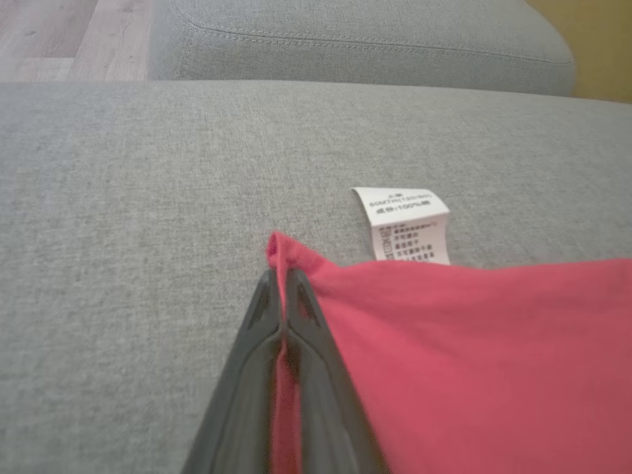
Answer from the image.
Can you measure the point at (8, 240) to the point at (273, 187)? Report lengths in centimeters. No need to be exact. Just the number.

9

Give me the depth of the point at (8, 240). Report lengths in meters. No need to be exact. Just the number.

0.09

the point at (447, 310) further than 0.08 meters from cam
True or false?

True

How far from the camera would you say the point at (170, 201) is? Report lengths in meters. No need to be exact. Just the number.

0.12

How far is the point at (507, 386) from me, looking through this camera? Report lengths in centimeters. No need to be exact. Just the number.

10

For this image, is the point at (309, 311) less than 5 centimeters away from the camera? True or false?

False

